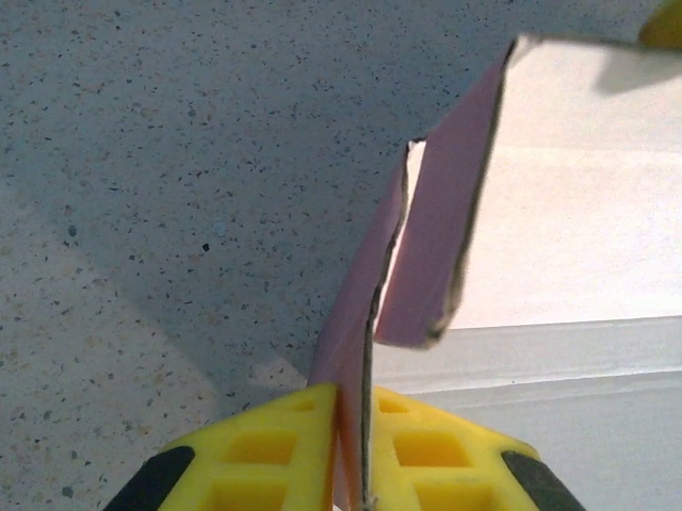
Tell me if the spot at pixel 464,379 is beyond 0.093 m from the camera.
yes

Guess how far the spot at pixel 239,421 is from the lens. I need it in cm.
around 7.2 cm

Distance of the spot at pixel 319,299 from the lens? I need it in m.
around 0.192 m

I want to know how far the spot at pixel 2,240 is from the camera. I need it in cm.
around 17.8 cm

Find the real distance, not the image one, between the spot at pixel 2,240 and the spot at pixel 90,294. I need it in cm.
around 4.6 cm

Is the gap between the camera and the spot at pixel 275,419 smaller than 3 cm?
no

